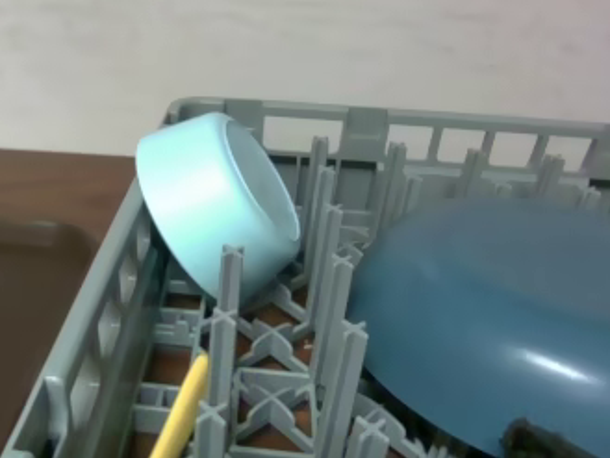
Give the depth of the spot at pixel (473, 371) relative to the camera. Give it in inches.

~9.8 inches

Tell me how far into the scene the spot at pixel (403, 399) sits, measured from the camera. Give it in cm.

~26.3 centimetres

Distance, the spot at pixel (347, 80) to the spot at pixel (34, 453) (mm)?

~484 millimetres

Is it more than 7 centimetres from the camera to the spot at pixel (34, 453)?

Yes

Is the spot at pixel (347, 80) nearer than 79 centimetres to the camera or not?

Yes

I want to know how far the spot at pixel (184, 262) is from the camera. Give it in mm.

~316 millimetres

